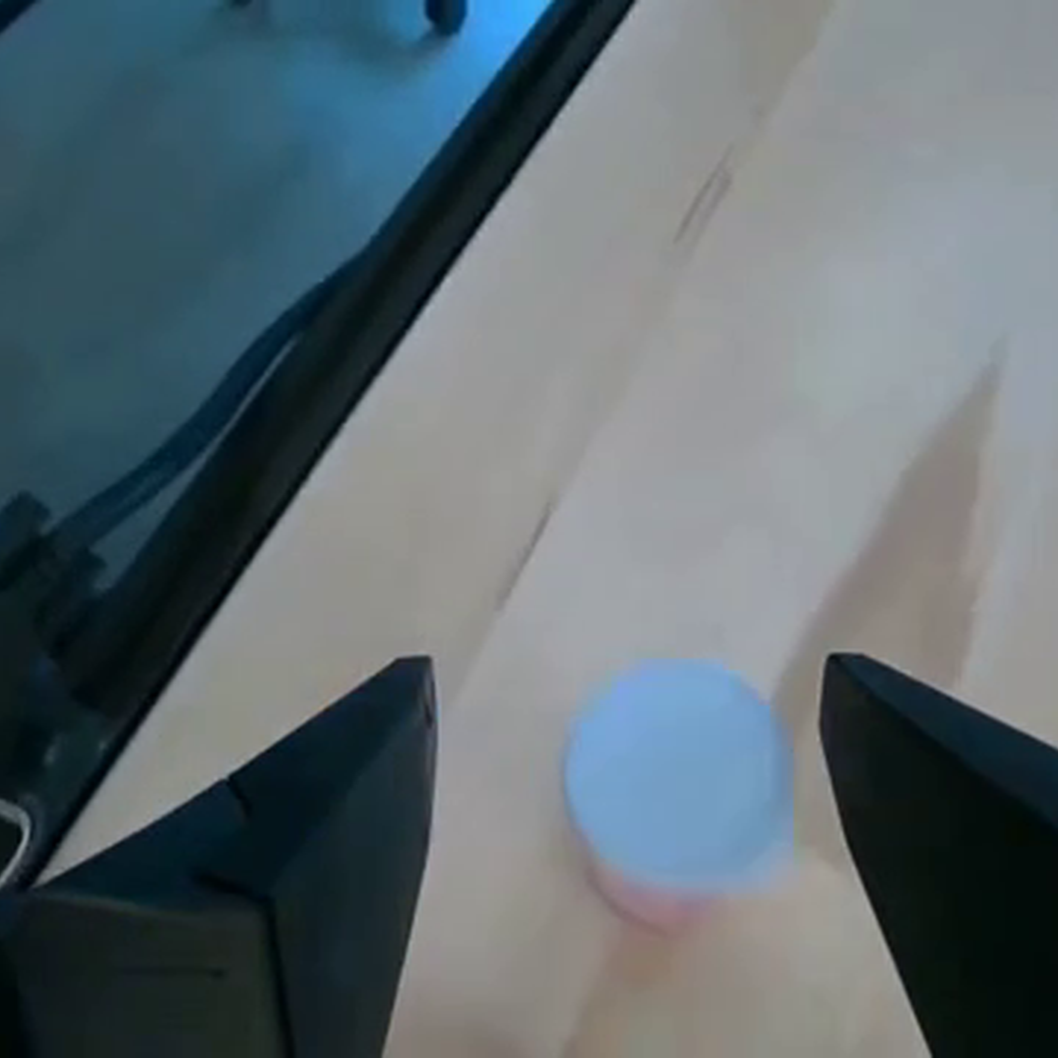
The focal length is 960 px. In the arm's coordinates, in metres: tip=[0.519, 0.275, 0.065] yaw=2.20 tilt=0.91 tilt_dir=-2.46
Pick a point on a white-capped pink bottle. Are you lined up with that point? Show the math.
White-capped pink bottle: at (677, 789)
Going straight down, the gripper lands at: (644, 694)
Error right in the picture ≈ 0.003 m
Error up in the picture ≈ -0.011 m
Picture right, in the arm's axes = (cos(yaw), sin(yaw)) = (cos(2.20), sin(2.20)) = (-0.589, 0.808)
Picture up, in the arm's axes = (-sin(yaw), cos(yaw)) = (-0.808, -0.589)
Move = error right × picture right + error up × picture up = 0.003 × (-0.589, 0.808) + (-0.011) × (-0.808, -0.589) = (0.007, 0.009) m
Target = tip + move = (0.519, 0.275) + (0.007, 0.009) = (0.526, 0.284) m
Distance to move = √(0.007² + 0.009²) = 0.011 m
Lined up (within 0.02 m)? 0.011 < 0.02, so yes
